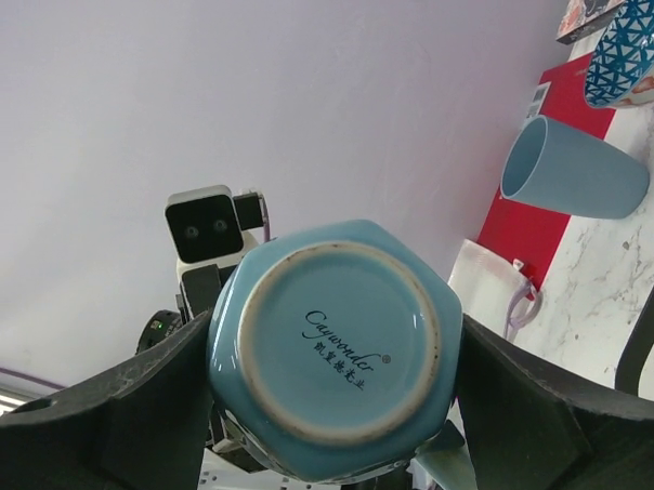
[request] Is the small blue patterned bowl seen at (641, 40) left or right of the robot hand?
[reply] Should be right.
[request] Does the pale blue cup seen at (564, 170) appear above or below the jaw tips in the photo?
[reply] In the photo, the pale blue cup seen at (564, 170) is above the jaw tips.
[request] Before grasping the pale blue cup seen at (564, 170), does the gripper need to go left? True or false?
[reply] False
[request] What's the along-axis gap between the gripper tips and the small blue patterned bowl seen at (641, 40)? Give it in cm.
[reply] 32.5 centimetres more.
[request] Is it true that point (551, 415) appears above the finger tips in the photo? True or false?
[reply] False.
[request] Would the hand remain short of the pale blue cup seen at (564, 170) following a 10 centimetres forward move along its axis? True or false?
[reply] True
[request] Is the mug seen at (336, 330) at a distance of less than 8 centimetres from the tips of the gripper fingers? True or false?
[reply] True
